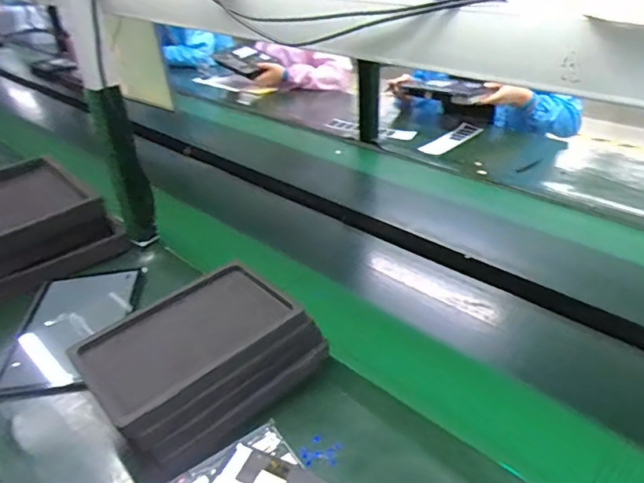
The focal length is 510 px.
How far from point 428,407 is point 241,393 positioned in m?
0.348

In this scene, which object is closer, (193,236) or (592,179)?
(193,236)

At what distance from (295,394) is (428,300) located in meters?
0.273

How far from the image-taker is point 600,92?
0.328m

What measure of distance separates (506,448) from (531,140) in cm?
116.2

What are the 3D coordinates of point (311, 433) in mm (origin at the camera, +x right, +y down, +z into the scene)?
(-12, 230, 601)

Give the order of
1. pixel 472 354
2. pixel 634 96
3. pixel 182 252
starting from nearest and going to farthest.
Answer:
pixel 634 96
pixel 472 354
pixel 182 252

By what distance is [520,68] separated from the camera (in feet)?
1.205

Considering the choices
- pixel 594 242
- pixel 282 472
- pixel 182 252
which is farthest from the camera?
pixel 594 242

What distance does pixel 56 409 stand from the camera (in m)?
0.674

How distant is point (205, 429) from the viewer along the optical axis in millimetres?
576

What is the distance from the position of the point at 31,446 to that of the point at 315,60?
5.343 ft

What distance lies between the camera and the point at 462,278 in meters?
0.868

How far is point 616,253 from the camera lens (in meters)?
1.150

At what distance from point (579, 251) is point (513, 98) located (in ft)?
1.587

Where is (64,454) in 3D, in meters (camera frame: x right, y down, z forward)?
(-0.318, 0.262, 0.622)

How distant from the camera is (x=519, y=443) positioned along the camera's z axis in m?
0.748

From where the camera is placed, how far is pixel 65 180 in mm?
1282

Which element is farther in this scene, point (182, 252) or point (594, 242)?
point (594, 242)

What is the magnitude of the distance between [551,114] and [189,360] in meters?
1.333

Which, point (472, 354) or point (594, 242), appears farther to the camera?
point (594, 242)

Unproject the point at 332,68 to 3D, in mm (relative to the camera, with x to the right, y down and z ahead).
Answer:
(39, -652, 1909)

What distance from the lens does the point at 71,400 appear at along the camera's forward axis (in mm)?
688
